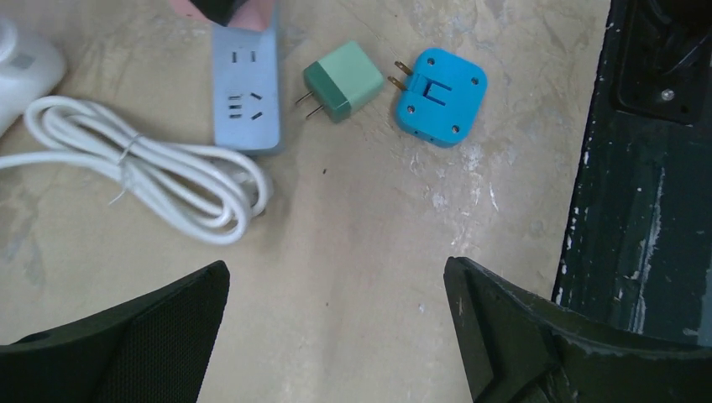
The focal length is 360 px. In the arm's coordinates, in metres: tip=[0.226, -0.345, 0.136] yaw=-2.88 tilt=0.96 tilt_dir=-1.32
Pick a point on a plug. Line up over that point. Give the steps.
Plug: pixel (443, 88)
Going straight down, the gripper lands at: (345, 256)
Offset right in the image ≈ 0.071 m
Offset up in the image ≈ 0.124 m
Image right, in the arm's axes = (cos(yaw), sin(yaw)) = (cos(-2.88), sin(-2.88)) = (-0.966, -0.259)
Image up, in the arm's axes = (-sin(yaw), cos(yaw)) = (0.259, -0.966)
Move = offset right * image right + offset up * image up = 0.071 * (-0.966, -0.259) + 0.124 * (0.259, -0.966) = (-0.036, -0.138) m
Target = tip + move = (0.226, -0.345) + (-0.036, -0.138) = (0.190, -0.483) m
Length of the move = sqrt((-0.036)^2 + (-0.138)^2) = 0.143 m
Lined up to begin with (within 0.02 m)? 0.143 >= 0.02, so no
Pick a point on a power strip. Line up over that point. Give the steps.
Power strip: pixel (245, 58)
Going straight down, the gripper lands at: (345, 256)
Offset right in the image ≈ -0.070 m
Offset up in the image ≈ 0.135 m
Image right, in the arm's axes = (cos(yaw), sin(yaw)) = (cos(-2.88), sin(-2.88)) = (-0.966, -0.259)
Image up, in the arm's axes = (-sin(yaw), cos(yaw)) = (0.259, -0.966)
Move = offset right * image right + offset up * image up = -0.070 * (-0.966, -0.259) + 0.135 * (0.259, -0.966) = (0.103, -0.112) m
Target = tip + move = (0.226, -0.345) + (0.103, -0.112) = (0.329, -0.457) m
Length of the move = sqrt(0.103^2 + (-0.112)^2) = 0.152 m
Lined up to begin with (within 0.02 m)? 0.152 >= 0.02, so no
